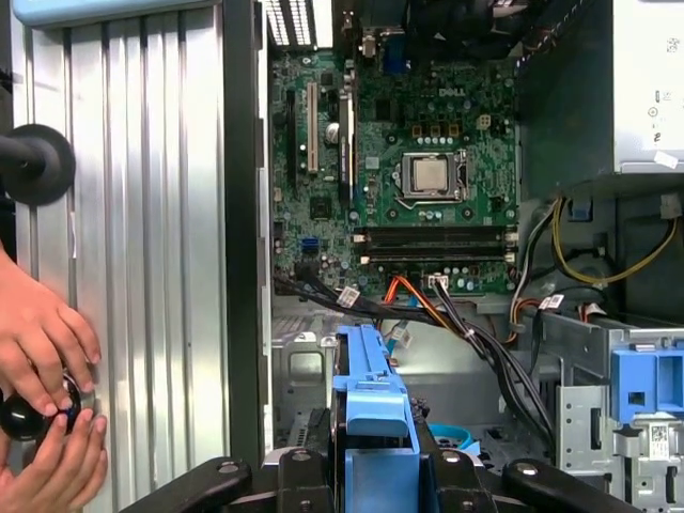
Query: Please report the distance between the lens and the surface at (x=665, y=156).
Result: The surface at (x=665, y=156) sits about 28.0 centimetres away.
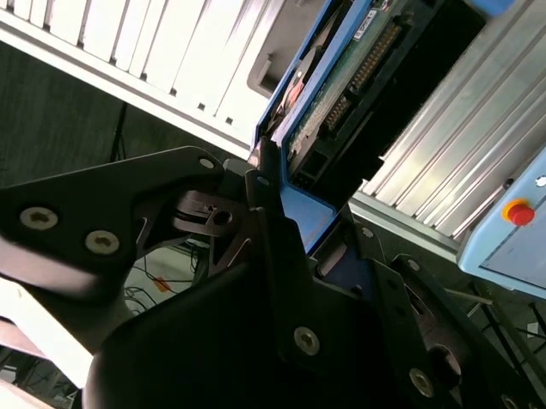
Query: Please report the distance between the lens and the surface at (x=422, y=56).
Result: The surface at (x=422, y=56) sits about 10.4 centimetres away.
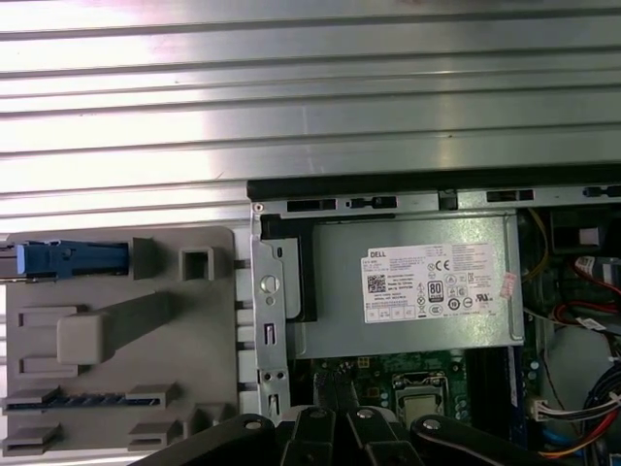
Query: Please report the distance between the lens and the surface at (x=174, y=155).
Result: The surface at (x=174, y=155) sits about 37.8 centimetres away.
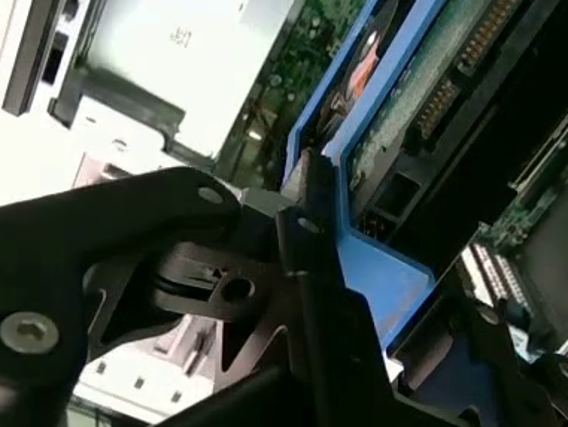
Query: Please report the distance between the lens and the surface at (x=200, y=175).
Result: The surface at (x=200, y=175) sits about 11.4 centimetres away.
